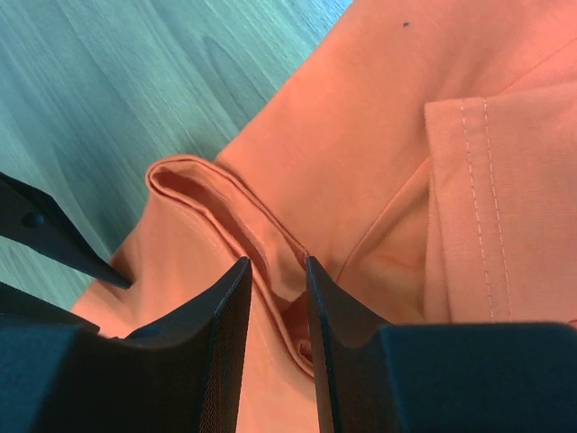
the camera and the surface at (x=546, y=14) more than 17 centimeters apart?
No.
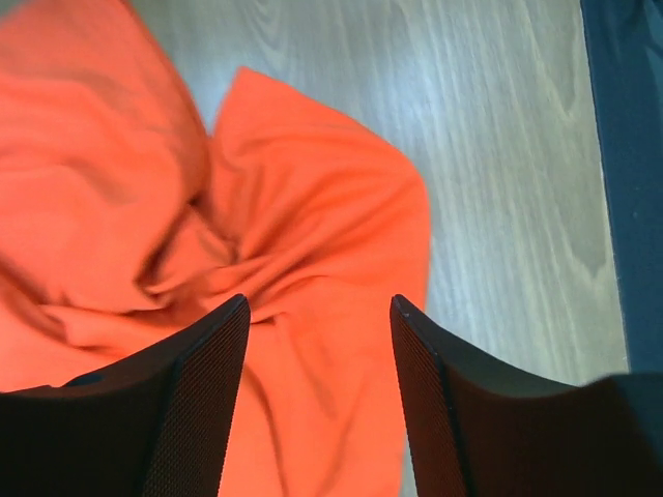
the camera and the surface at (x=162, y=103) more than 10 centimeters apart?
Yes.
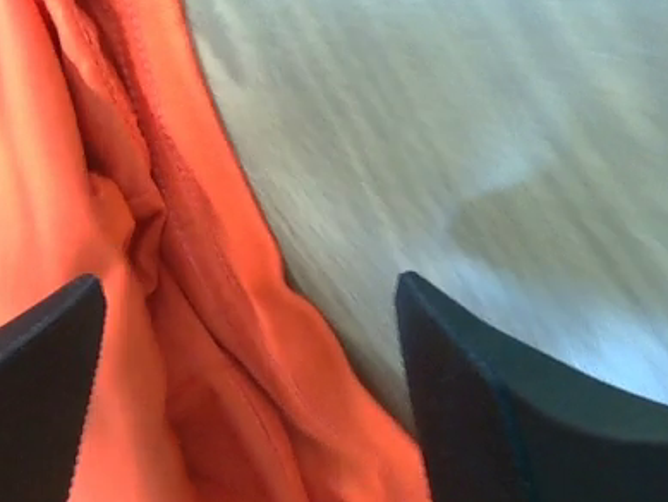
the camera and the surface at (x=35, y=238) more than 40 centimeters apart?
No.
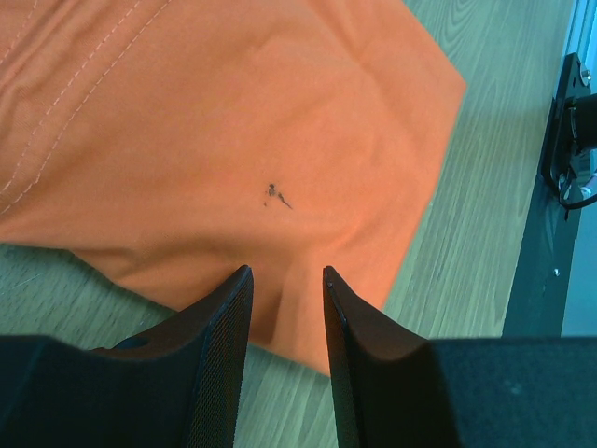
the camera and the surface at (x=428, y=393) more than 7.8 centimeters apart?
No.
